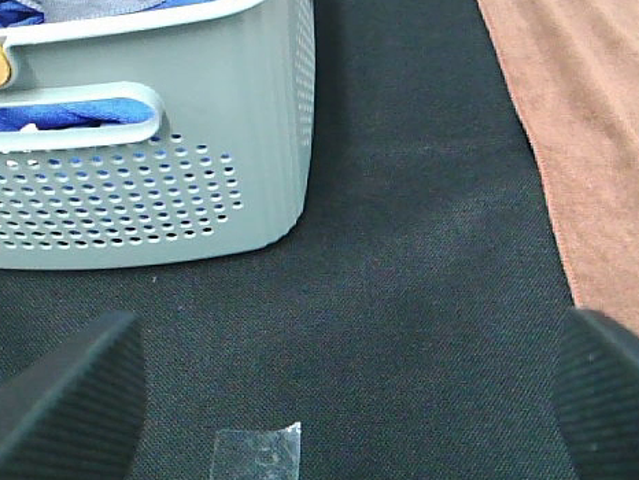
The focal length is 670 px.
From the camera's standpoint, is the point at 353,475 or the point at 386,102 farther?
the point at 386,102

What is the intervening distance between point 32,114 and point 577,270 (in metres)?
0.339

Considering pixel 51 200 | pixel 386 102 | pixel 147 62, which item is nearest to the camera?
pixel 147 62

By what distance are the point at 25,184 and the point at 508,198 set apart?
28.6cm

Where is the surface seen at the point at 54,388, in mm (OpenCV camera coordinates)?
(-34, 19, 92)

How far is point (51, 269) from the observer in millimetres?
427

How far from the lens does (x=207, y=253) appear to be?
411 mm

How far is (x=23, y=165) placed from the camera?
1.093 feet

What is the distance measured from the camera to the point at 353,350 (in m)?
0.384

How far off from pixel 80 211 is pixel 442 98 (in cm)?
27.0

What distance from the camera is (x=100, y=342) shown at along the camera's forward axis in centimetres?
10.5

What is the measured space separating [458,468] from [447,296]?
9.6 centimetres

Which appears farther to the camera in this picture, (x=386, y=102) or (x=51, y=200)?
(x=386, y=102)

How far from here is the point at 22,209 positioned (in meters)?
0.365

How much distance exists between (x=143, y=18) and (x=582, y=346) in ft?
0.718

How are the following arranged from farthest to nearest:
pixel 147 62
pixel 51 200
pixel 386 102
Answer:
pixel 386 102 > pixel 51 200 > pixel 147 62

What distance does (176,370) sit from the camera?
38.4 cm

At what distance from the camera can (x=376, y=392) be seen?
36.9 centimetres

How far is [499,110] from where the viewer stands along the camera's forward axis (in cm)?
48.7

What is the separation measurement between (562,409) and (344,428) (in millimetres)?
249

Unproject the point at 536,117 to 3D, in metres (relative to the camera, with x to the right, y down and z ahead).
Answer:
(0.158, -0.089, 0.480)

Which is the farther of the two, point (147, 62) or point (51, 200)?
point (51, 200)

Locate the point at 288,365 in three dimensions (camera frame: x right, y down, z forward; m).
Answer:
(-0.017, 0.069, 0.382)
